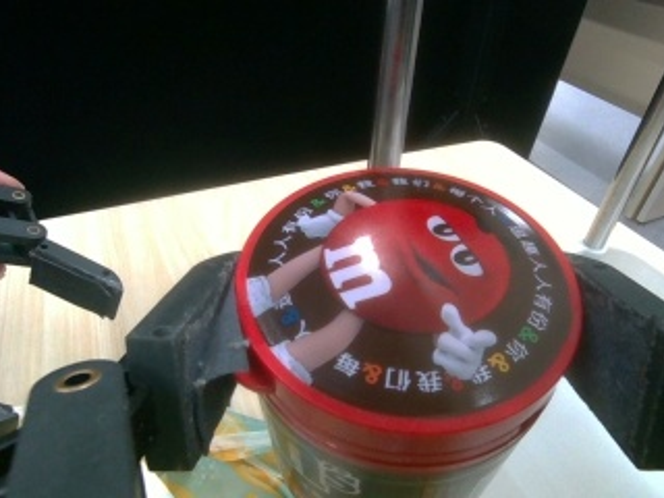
### what depth is the tub located at 405,301 at
Answer in a sentence.
The tub located at 405,301 is at a depth of 7.5 centimetres.

### what depth is pixel 503,100 at
Answer in a sentence.
Pixel 503,100 is at a depth of 136.4 centimetres.

### what depth is the cart post located at 397,79 at
Answer in a sentence.
The cart post located at 397,79 is at a depth of 14.2 centimetres.

